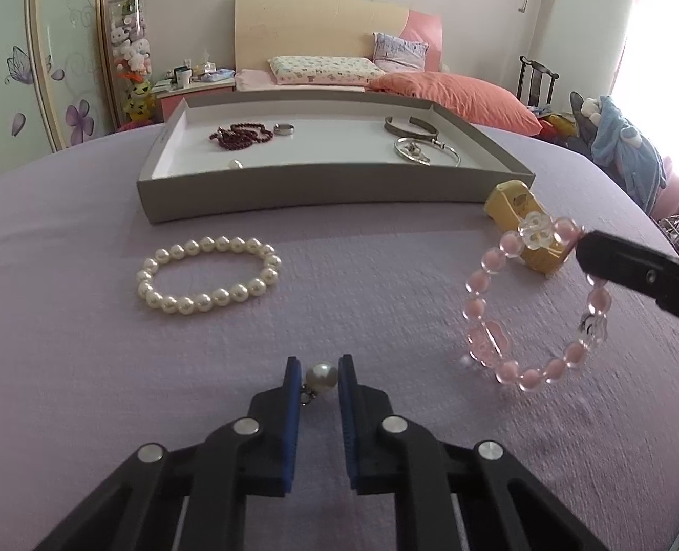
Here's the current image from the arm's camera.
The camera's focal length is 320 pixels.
Question: The grey tray at (321, 188) is how far from point (498, 78) (m)? No need to be exact. Just the number.
Answer: 3.07

Question: The pearl earring at (322, 376) is how far from point (202, 372) (m)? No need to be exact. Just the number.
Answer: 0.05

Question: Point (372, 145) is how far from point (202, 402) (m)? No need to be exact. Just the number.
Answer: 0.28

Question: Point (204, 212) is how far from point (311, 375) (m)? No need to be exact. Just the number.
Answer: 0.13

Question: Compute the depth of the grey tray at (321, 188) in camera coordinates. Use m. No need to be exact. Just the number.
Answer: 0.20

Question: please estimate depth for the pearl earring at (322, 376)
Use m. No need to be exact. Just the number.
Answer: 0.12

Question: Which is at less depth: point (311, 375) or point (204, 212)?
Answer: point (311, 375)

Question: In terms of depth, which comes first from the camera: point (297, 300) or point (498, 78)?
Answer: point (297, 300)

